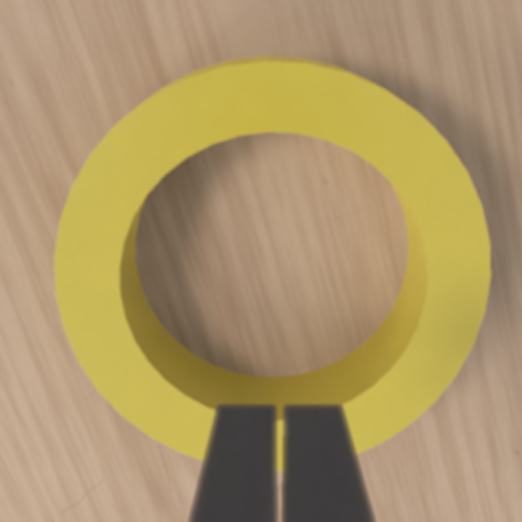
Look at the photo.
State the distance between the gripper fingertips and the roll of tape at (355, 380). [mm] Roughly is fine. Tell me briefly. Looks like 85mm.
Am I to the right of the point at (28, 376), meaning I should slide left? Yes
If we only count the gripper's forward direction, how far is the point at (28, 376) from the fingertips (mm)? Roughly is fine. Tell me briefly. Around 92mm forward.
